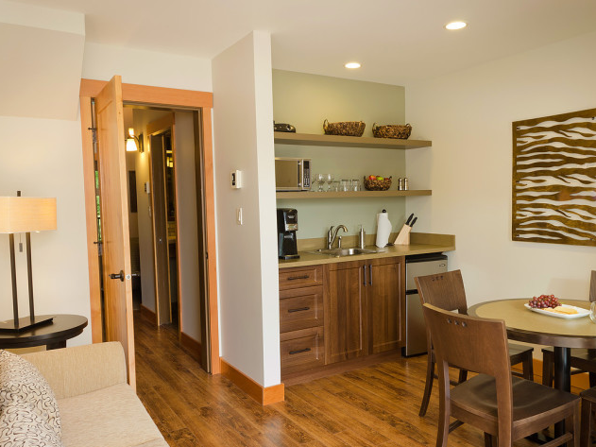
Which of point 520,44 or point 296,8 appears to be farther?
point 520,44

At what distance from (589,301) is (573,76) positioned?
1648 millimetres

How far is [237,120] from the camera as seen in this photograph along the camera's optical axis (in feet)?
11.7

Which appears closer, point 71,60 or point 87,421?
point 87,421

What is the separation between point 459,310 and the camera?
3.20m

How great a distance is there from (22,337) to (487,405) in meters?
2.34

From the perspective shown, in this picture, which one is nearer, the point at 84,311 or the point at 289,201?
the point at 84,311

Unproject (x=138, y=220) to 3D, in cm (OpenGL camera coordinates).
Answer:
(-200, 3, -637)

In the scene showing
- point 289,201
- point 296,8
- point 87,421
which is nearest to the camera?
point 87,421

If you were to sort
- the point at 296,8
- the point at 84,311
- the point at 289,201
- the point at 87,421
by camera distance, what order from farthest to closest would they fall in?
the point at 289,201
the point at 84,311
the point at 296,8
the point at 87,421

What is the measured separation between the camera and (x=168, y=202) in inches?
211

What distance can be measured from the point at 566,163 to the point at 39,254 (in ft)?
12.1

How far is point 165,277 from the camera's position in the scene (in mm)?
5523

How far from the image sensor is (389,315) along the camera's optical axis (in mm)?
4127

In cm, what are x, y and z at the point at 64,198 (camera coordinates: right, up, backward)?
(-156, 16, -343)

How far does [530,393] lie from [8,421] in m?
2.06

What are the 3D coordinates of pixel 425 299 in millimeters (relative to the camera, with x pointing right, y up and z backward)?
(767, -454, -2964)

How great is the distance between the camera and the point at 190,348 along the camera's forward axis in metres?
4.64

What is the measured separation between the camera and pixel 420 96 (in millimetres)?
4770

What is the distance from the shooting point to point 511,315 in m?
2.53

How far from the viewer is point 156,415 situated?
3236 mm

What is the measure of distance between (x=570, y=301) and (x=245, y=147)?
2.28m

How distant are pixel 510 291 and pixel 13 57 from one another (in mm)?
3783
